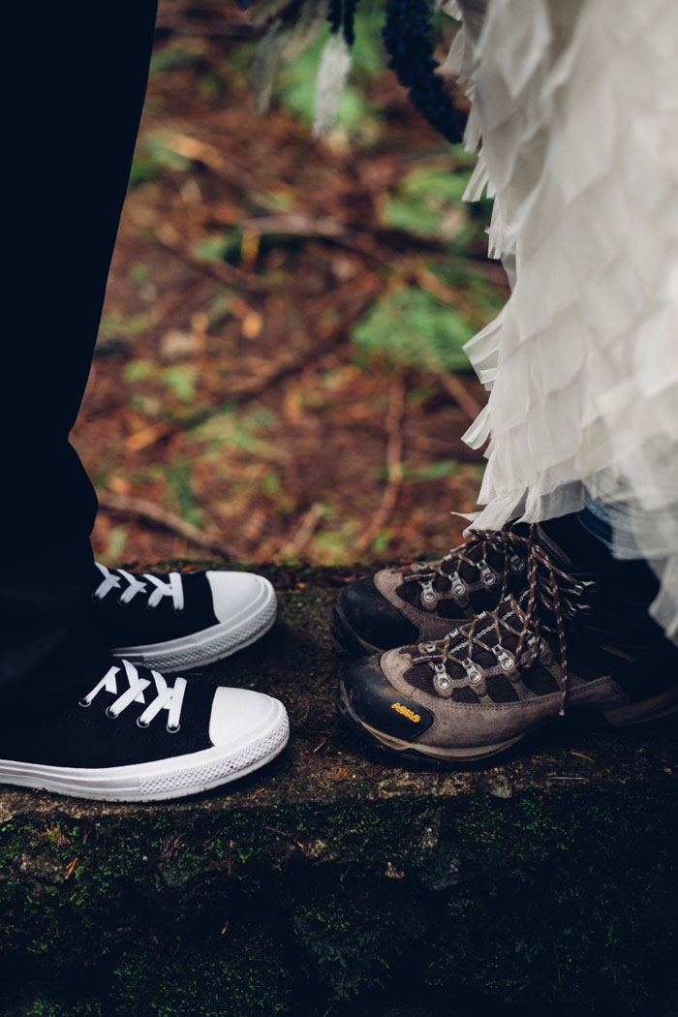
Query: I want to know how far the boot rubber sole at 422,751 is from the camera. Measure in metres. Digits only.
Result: 0.881
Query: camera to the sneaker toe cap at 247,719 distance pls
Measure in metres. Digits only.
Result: 0.884
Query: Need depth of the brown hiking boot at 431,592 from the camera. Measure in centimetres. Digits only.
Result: 97.6
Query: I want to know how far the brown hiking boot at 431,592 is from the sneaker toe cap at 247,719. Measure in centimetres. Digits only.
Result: 20.9
